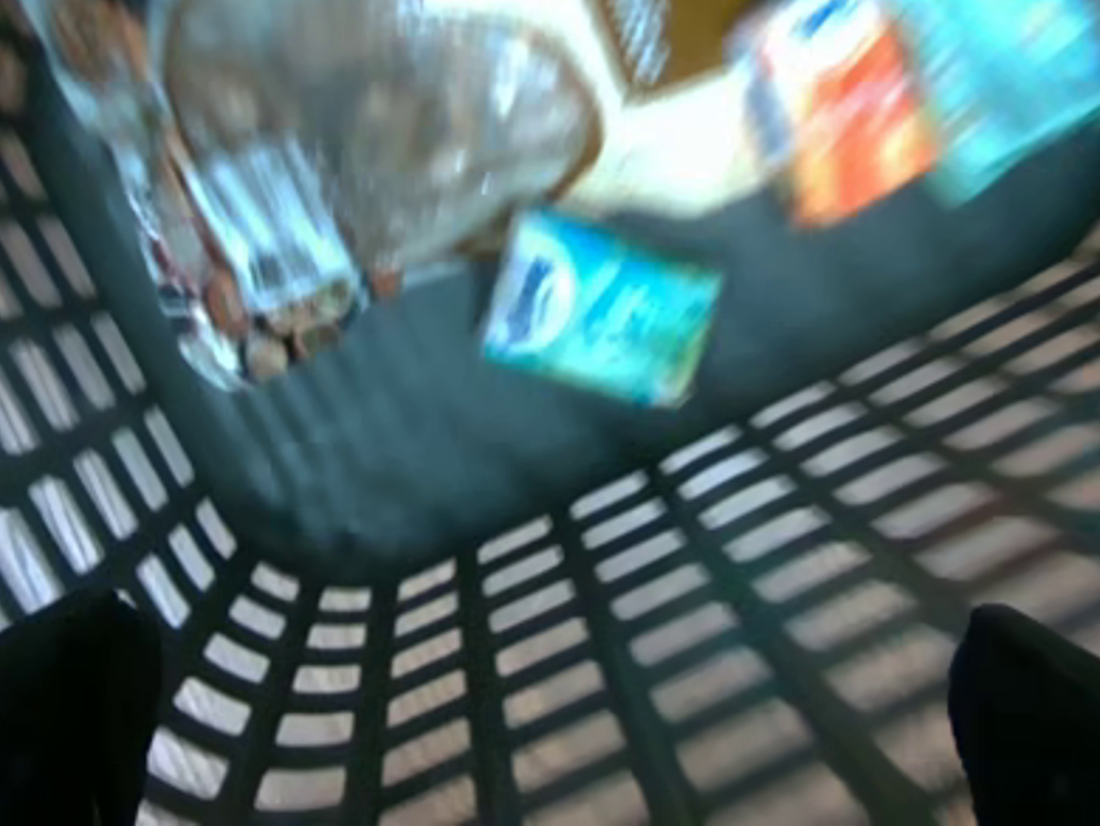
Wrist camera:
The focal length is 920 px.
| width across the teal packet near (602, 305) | 5.1 cm |
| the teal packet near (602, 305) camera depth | 31.1 cm |
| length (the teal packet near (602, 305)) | 7.5 cm |
